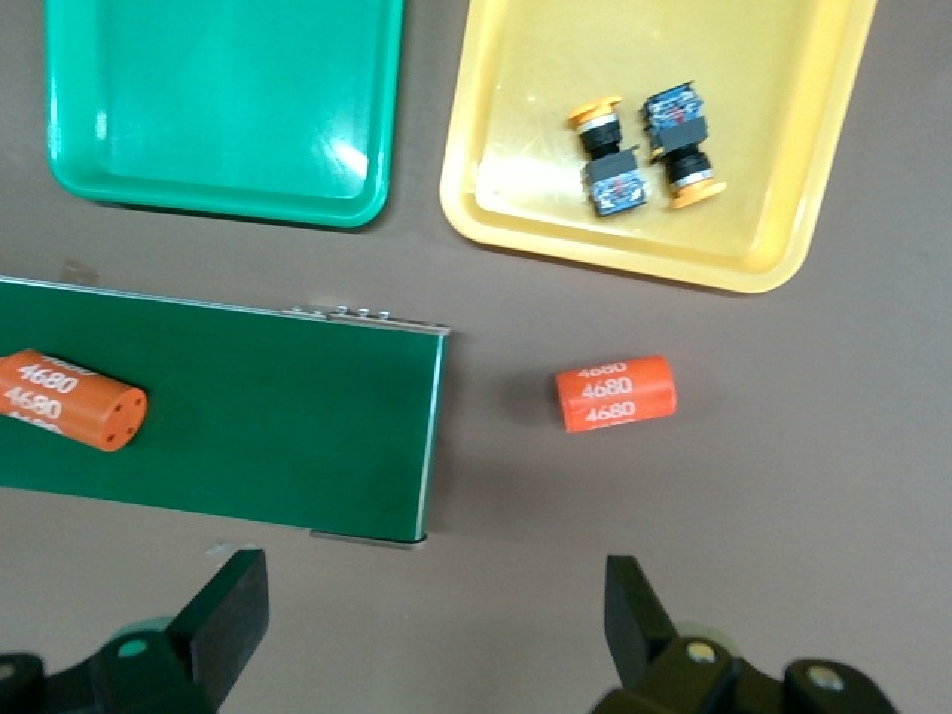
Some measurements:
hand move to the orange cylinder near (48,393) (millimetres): left by 271, up by 13, forward by 216
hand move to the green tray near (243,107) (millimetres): left by 165, up by 217, forward by 297
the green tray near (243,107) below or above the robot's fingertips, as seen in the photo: above
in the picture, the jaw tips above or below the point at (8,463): below
